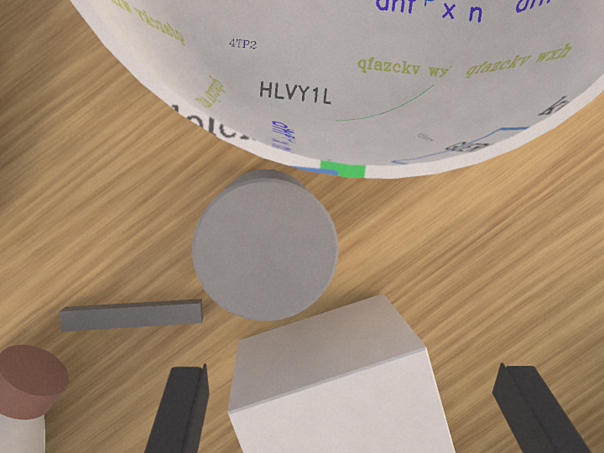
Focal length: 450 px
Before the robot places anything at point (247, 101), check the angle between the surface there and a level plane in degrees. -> 69°.
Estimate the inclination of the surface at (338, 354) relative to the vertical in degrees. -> 0°.
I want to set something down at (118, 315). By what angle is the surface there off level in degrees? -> 0°.
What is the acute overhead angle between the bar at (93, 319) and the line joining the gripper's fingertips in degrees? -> 3°.
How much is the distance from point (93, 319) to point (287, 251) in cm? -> 12.0 cm.
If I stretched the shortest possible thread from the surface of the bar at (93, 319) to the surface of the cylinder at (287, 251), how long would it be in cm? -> 2.7 cm.
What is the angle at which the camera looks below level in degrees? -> 79°.
